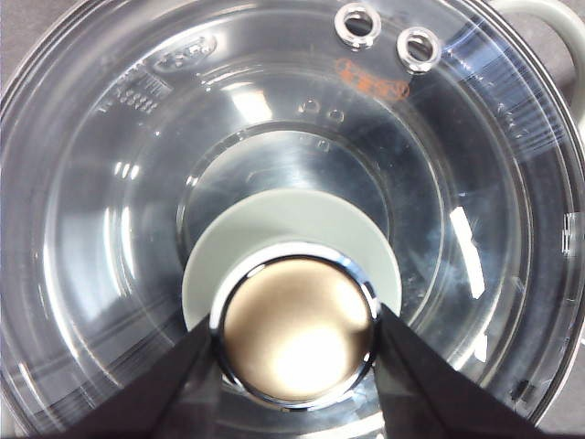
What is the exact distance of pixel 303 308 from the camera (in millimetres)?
104

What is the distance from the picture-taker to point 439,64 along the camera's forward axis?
6.28 inches

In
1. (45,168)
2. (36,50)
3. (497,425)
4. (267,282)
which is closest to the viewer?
(497,425)

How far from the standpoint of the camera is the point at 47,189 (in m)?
0.171

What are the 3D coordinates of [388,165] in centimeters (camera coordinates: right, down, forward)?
(5.2, -3.2, 25.4)

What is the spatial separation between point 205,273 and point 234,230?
1.7 cm

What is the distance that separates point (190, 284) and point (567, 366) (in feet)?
0.512

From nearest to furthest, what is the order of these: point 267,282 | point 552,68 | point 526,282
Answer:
point 267,282 < point 526,282 < point 552,68

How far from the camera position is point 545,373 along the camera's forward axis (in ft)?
0.588

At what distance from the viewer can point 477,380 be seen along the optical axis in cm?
19.6

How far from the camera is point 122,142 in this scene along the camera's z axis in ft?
0.660

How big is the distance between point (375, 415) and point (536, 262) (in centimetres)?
10.4

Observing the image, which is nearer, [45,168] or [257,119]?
[45,168]

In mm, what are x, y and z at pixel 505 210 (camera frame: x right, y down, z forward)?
(93, -4, 194)

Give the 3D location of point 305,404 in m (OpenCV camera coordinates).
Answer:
(0.000, 0.048, 0.107)

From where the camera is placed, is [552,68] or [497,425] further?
[552,68]

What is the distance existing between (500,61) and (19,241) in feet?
0.654

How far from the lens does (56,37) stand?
14.4 cm

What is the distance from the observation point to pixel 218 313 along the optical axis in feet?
0.343

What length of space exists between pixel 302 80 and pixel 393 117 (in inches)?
2.21

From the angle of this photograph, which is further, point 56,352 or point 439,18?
point 56,352

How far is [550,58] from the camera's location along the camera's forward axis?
29.4cm

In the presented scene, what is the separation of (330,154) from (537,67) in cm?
12.5
